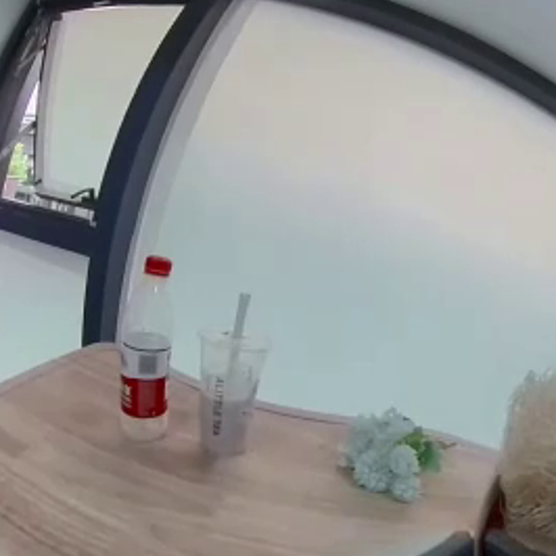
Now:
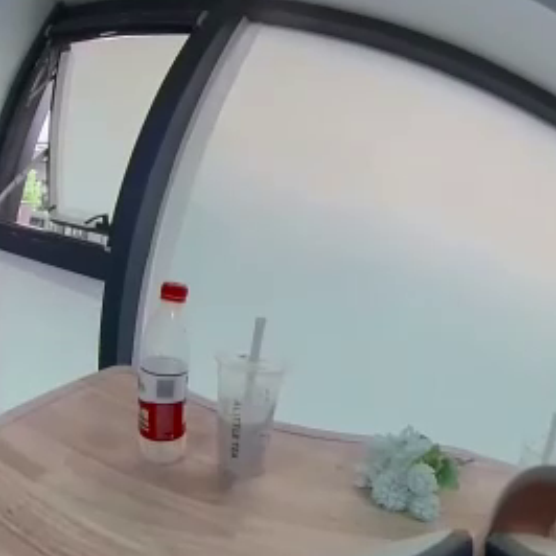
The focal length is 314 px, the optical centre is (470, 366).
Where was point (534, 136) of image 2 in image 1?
[530, 123]
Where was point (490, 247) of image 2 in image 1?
[480, 232]
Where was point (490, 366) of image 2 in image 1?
[476, 352]
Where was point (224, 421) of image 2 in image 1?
[206, 398]
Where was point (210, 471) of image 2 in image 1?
[191, 449]
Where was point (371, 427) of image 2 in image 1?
[355, 409]
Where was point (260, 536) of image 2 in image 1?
[241, 514]
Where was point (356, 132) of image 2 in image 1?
[350, 110]
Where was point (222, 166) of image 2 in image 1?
[212, 140]
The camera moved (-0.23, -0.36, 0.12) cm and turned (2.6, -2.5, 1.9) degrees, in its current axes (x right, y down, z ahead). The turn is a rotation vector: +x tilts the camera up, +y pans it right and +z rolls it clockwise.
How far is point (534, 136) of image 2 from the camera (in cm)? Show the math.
In image 1: (530, 123)
Lens distortion: too large to triangulate
Depth by eye ≈ 85.5 cm
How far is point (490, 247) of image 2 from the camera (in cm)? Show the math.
In image 1: (480, 232)
Lens distortion: too large to triangulate
Depth by eye ≈ 90.9 cm
